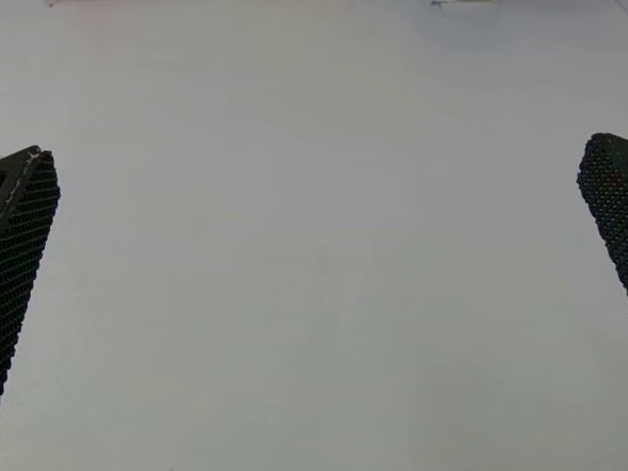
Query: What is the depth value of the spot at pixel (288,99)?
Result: Roughly 415 mm.
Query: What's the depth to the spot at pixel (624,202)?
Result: Approximately 113 mm.
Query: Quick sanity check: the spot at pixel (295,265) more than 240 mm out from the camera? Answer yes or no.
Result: yes
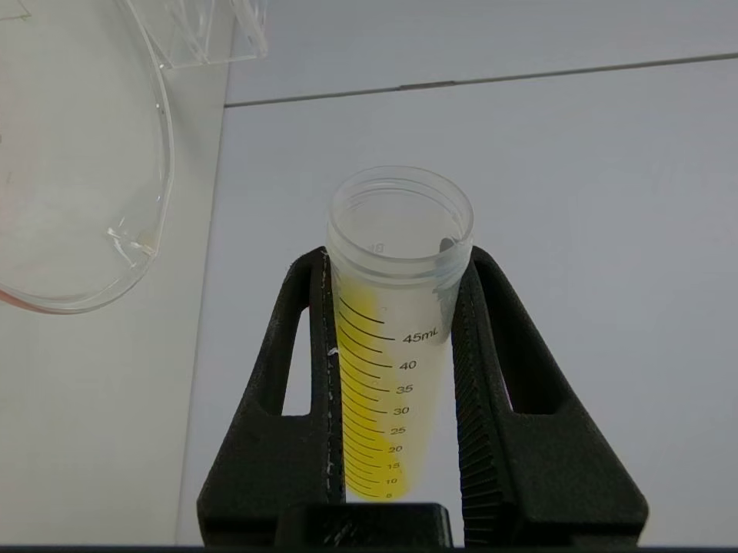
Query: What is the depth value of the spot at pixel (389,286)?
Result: Roughly 107 mm.
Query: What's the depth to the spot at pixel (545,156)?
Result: Approximately 377 mm.
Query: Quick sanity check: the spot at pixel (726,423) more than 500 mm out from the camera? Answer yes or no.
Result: no
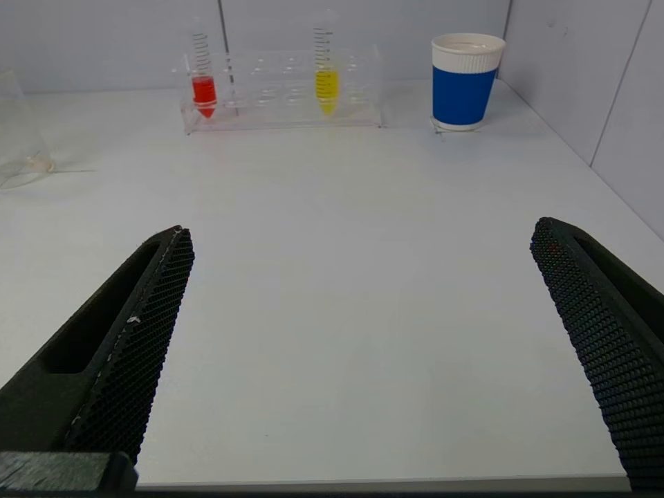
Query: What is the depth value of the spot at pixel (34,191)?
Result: Roughly 443 mm.
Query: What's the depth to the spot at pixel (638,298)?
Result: Approximately 93 mm.
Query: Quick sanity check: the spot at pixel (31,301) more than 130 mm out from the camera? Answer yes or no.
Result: yes
